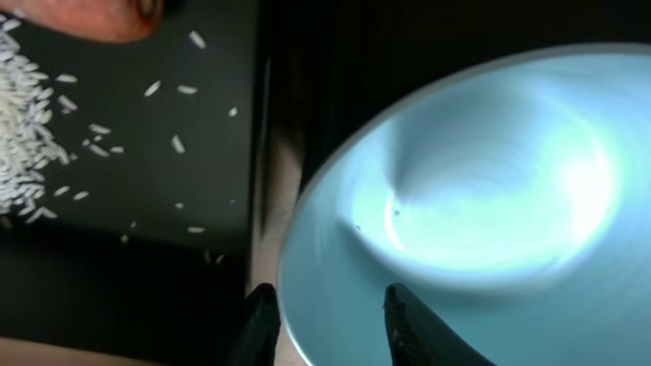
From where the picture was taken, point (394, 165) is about 11.2 centimetres away.
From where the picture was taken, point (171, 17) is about 10.0 centimetres away.
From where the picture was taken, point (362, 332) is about 11.5 centimetres away.
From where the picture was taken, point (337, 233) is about 11.7 centimetres away.
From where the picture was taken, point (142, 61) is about 10.7 centimetres away.
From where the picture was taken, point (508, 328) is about 12.7 centimetres away.
